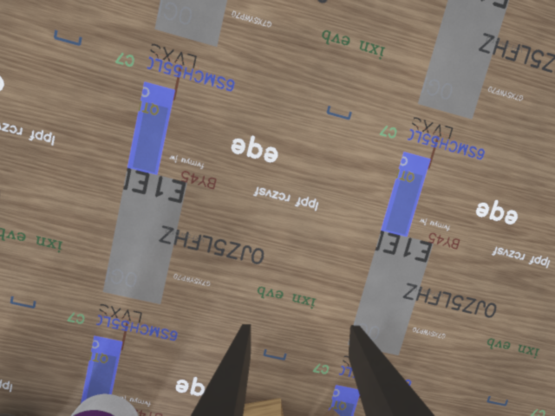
<question>Camera-to-point [151, 287] range?</question>
<answer>22.0 cm</answer>
<question>Is point [525, 169] less than 10 cm from the camera? (yes/no)</question>
<answer>no</answer>
<question>How far off is point [151, 287] from point [340, 29]?</question>
<answer>21.0 cm</answer>
<question>Work out how far point [340, 29] is from the camera's viewpoint.</question>
<answer>20.1 cm</answer>
<question>What is the distance between the camera and point [494, 406]?</question>
<answer>23.6 cm</answer>
<question>Along the viewing direction, how far away is point [82, 263]?</question>
<answer>21.8 cm</answer>
